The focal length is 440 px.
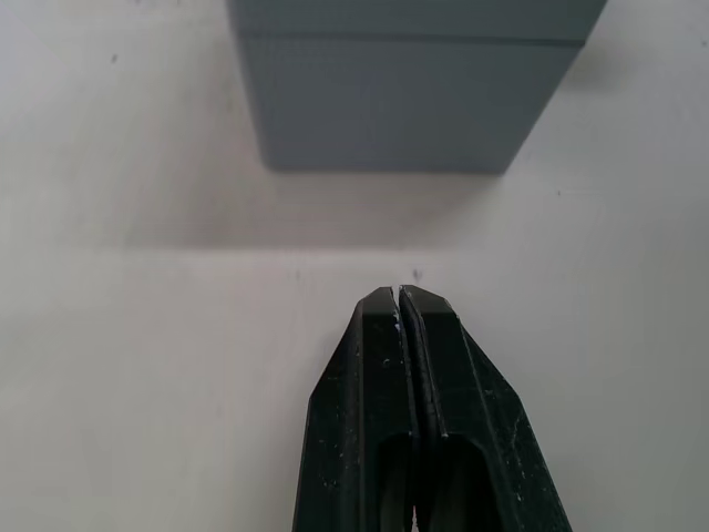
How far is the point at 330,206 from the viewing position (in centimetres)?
11.6

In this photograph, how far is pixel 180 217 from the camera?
0.362 ft

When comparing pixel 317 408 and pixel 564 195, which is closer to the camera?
pixel 317 408

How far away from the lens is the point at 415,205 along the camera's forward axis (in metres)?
0.118

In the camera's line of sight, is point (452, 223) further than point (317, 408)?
Yes

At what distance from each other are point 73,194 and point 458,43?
0.098 meters

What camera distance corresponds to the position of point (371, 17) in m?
0.080

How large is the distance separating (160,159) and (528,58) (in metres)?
0.093

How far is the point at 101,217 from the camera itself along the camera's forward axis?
0.354ft

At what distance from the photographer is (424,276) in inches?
4.27

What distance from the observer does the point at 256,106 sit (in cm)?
9.9

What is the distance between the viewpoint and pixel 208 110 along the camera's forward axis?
125 millimetres

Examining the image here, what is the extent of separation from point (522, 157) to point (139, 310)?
110 millimetres

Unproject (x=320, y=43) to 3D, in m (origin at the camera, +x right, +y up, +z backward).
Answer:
(-0.007, 0.043, -0.084)

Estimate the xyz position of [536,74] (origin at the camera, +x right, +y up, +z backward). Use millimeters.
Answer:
(39, 41, -93)

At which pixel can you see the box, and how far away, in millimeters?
(411, 89), 95 millimeters

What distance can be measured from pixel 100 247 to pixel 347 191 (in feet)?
0.208
